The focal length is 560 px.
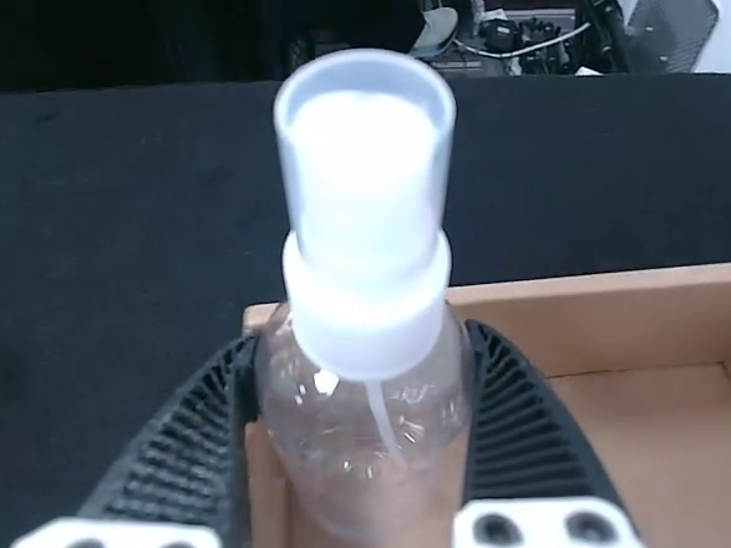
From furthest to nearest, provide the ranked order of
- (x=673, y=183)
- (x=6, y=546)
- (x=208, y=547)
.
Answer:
(x=673, y=183), (x=6, y=546), (x=208, y=547)

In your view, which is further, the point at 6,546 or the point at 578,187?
the point at 578,187

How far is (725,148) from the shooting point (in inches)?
10.81

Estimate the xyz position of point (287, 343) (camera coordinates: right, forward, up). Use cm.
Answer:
(-1.6, 11.6, -1.4)

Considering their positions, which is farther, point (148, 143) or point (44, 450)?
point (148, 143)

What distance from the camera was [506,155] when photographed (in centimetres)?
27.9

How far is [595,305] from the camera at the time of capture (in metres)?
0.187

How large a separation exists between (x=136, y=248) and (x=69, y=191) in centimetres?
5.6

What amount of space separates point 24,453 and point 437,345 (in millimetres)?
165

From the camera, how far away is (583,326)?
7.73 inches

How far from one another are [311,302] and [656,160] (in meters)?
0.240

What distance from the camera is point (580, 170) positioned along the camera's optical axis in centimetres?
27.2

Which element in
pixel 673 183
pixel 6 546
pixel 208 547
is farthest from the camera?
pixel 673 183

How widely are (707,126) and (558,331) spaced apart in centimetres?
16.5

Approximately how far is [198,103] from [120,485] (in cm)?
25.0

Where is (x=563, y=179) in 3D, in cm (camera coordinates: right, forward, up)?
(9.4, 26.9, 4.5)

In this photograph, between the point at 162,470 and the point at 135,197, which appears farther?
the point at 135,197

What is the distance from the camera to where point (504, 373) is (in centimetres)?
11.6

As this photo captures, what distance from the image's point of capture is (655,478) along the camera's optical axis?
0.195 meters

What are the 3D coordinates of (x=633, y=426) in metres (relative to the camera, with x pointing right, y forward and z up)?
(0.098, 0.207, -0.056)

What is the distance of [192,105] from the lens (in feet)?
0.988

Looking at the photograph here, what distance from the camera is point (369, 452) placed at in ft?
0.390

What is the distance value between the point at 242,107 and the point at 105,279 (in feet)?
0.378
